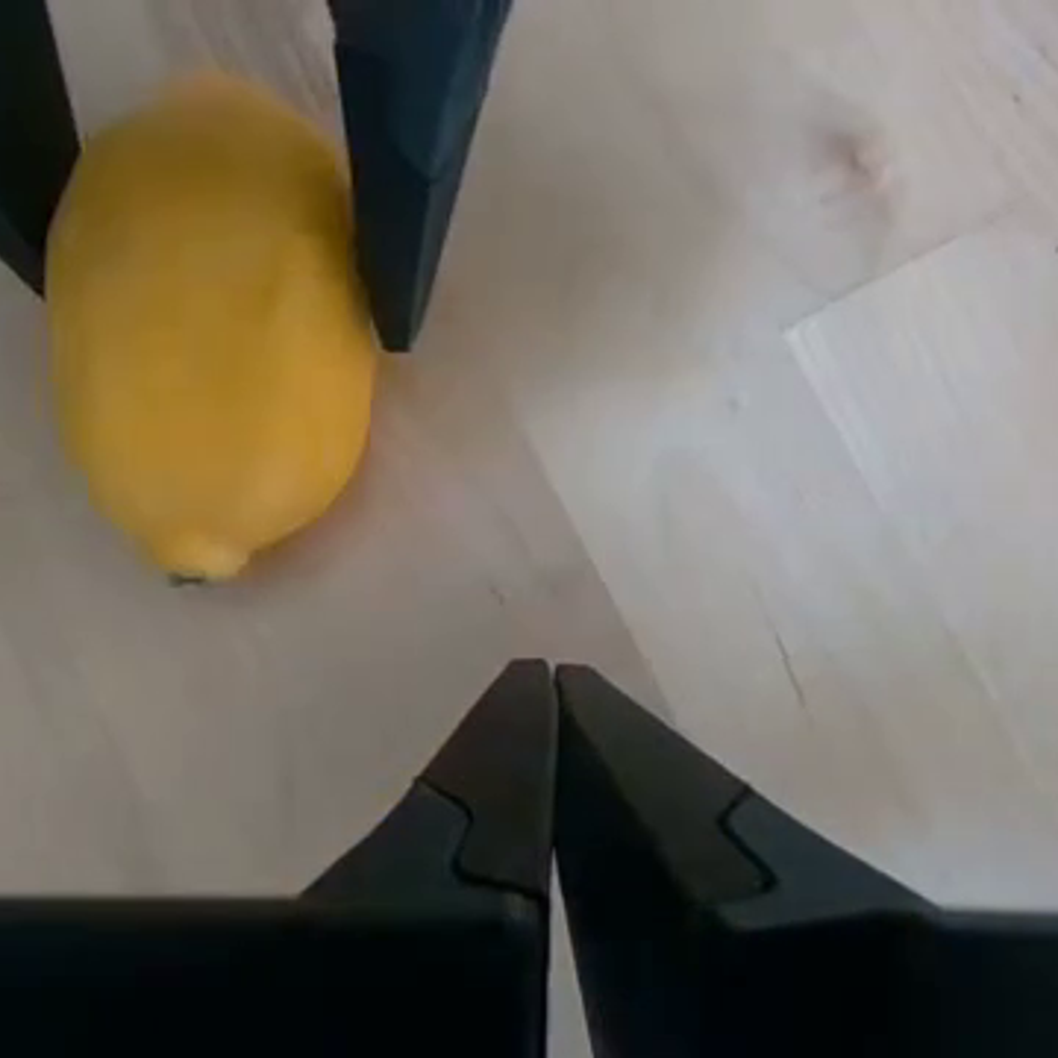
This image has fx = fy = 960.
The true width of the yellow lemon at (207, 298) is 4.6 centimetres.
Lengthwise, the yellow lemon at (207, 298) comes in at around 7.2 centimetres.
